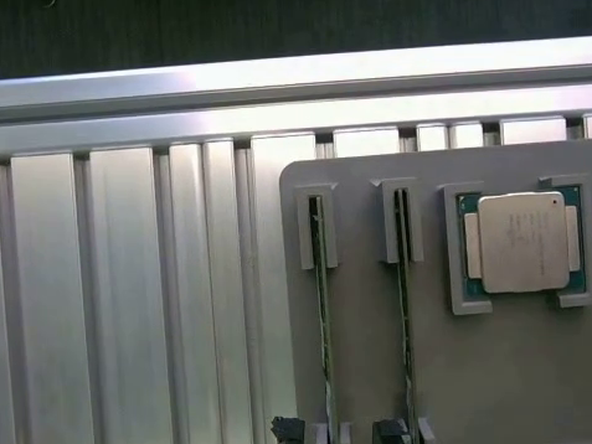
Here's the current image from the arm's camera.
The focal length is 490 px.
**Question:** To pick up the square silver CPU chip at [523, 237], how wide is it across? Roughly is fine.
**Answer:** 38 millimeters.

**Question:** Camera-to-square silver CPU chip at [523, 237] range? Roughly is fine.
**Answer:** 212 millimeters.

